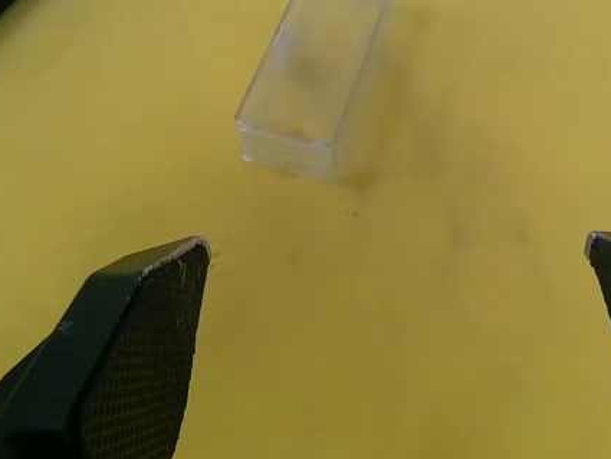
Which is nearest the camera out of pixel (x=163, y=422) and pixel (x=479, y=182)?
pixel (x=163, y=422)
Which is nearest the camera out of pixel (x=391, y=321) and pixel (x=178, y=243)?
pixel (x=178, y=243)
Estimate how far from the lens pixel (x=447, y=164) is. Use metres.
0.193 meters
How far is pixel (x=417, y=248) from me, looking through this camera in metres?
0.178 meters
